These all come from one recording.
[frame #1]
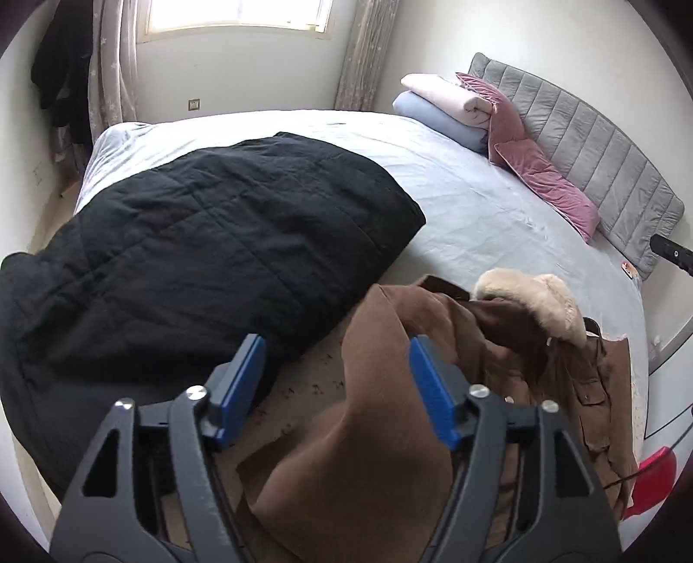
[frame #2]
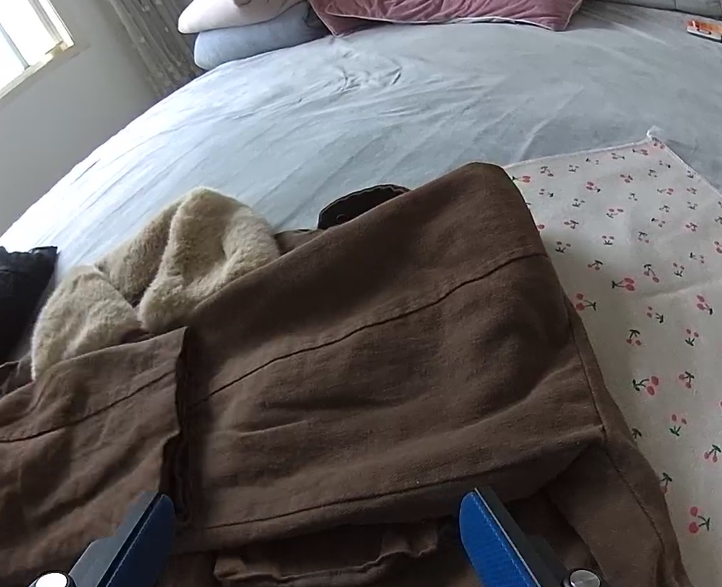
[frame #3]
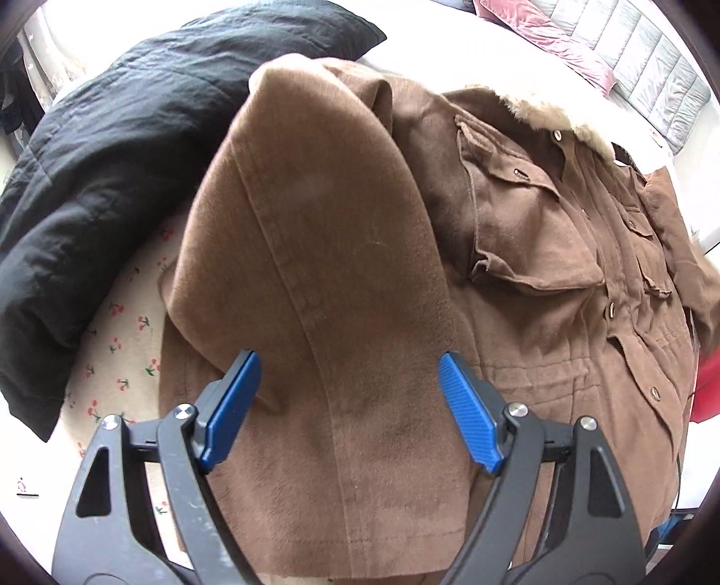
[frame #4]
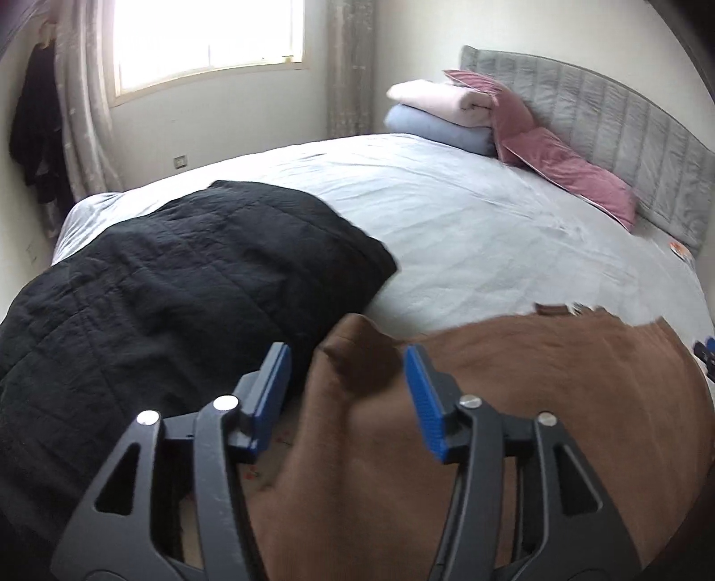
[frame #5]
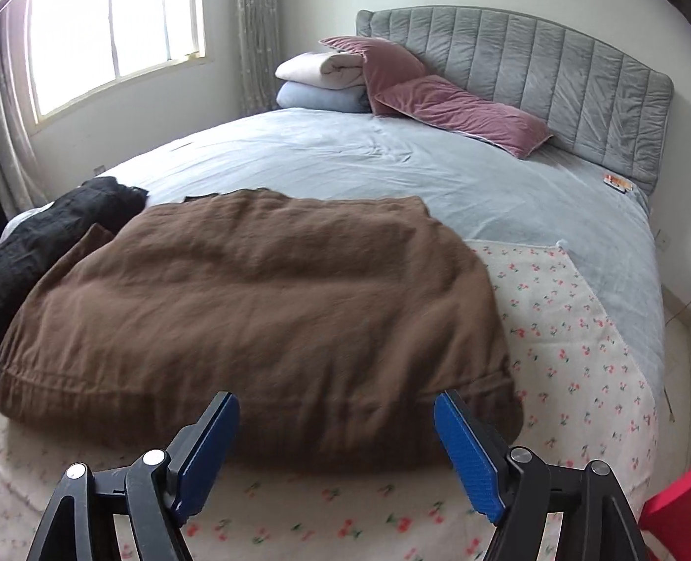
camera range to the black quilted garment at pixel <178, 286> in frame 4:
0.200 m
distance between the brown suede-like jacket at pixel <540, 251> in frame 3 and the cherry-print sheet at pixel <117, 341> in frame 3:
0.323 m
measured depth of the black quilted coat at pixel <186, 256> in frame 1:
0.208 m
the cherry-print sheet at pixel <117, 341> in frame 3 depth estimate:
0.154 m
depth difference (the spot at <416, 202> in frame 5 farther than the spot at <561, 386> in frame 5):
0.170 m
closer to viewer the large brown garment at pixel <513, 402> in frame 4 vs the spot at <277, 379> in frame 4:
the spot at <277, 379> in frame 4
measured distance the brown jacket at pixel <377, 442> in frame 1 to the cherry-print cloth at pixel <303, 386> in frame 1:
0.142 m
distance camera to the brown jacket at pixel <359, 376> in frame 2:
0.233 m
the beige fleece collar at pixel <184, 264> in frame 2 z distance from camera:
0.355 m
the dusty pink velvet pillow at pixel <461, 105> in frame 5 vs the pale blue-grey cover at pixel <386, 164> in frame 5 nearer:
the pale blue-grey cover
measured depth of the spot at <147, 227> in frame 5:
0.337 m
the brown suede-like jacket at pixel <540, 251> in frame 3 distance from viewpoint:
0.163 m
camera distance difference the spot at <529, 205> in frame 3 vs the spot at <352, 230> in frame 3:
0.039 m
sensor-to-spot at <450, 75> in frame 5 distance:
1.226 m
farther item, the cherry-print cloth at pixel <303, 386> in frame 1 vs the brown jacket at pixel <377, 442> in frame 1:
the cherry-print cloth
